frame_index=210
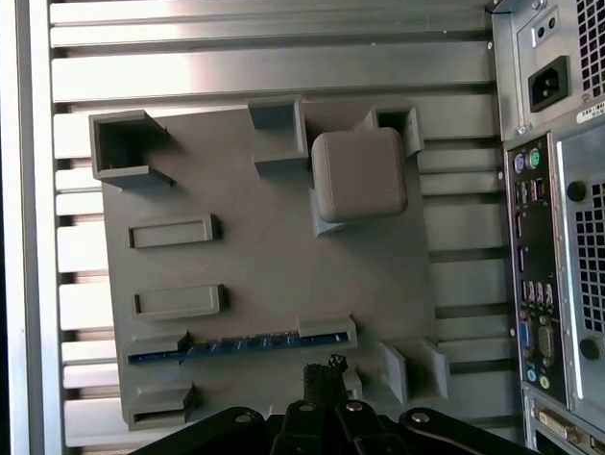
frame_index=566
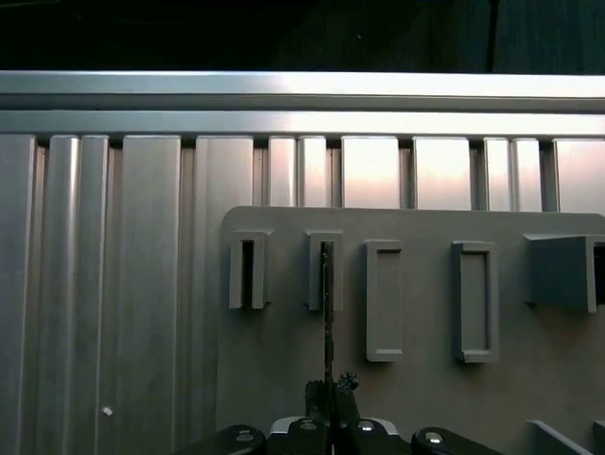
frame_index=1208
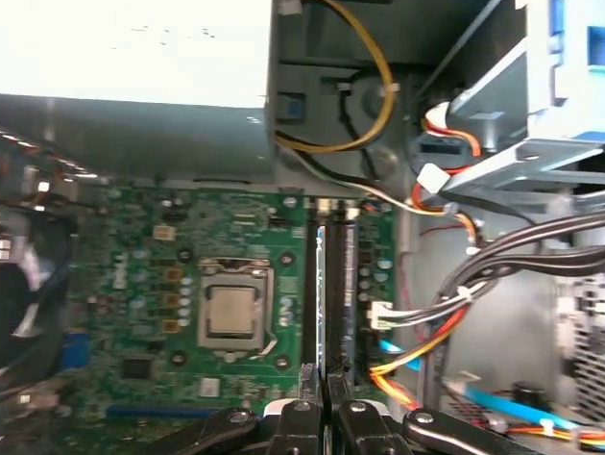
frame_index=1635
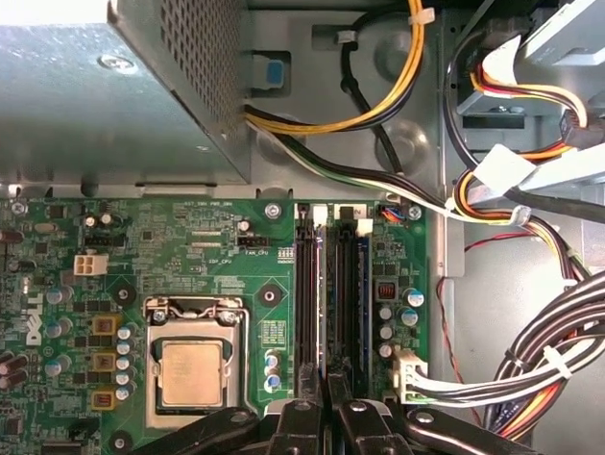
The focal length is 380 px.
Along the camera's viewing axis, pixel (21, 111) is 0.094 metres out.
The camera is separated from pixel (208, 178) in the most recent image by 0.186 metres.
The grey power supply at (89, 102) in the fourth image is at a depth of 0.089 metres.
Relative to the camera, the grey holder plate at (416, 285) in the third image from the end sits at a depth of 0.196 metres.
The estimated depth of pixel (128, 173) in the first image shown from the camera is 0.219 metres.
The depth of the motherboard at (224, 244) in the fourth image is 0.196 metres.
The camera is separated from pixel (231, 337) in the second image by 0.194 metres.
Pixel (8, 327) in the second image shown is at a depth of 0.194 metres.
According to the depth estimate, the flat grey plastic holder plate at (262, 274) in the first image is 0.257 metres from the camera.
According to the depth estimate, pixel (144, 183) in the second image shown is 0.202 metres from the camera.
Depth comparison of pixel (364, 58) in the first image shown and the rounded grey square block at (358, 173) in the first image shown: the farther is pixel (364, 58) in the first image shown.
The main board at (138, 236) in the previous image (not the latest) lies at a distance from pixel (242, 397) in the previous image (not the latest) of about 0.140 metres.
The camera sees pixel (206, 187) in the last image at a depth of 0.203 metres.
